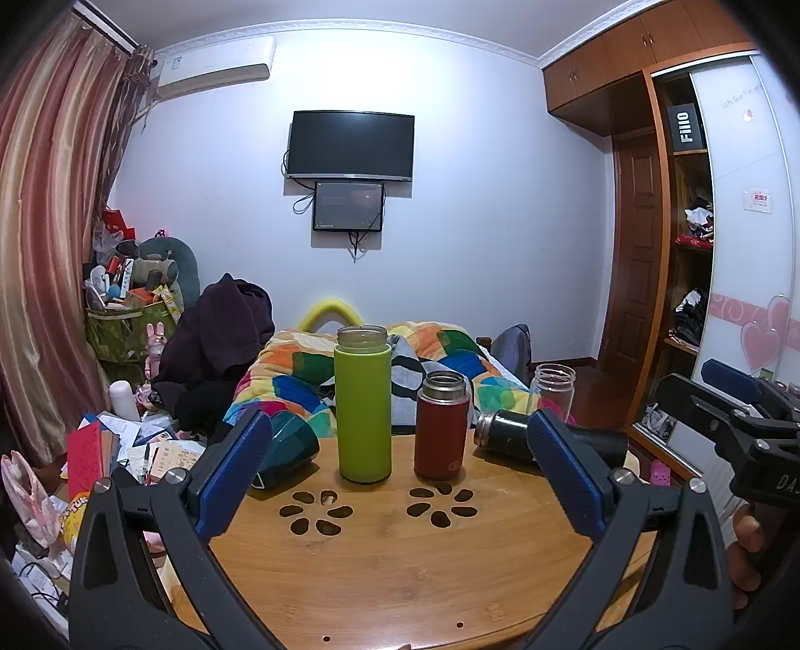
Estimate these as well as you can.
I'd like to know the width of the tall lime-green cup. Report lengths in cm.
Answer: Around 5.9 centimeters.
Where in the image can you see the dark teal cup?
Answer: (288, 448)
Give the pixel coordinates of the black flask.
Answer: (505, 434)
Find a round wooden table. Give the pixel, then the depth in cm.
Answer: (390, 575), 19.4 centimeters
